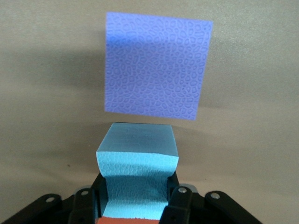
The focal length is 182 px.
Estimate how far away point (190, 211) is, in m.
0.09
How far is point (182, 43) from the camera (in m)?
0.16
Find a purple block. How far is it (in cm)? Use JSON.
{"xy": [156, 72], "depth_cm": 16.9}
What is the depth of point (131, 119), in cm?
18.6
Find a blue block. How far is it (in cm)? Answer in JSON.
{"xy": [137, 177], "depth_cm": 13.9}
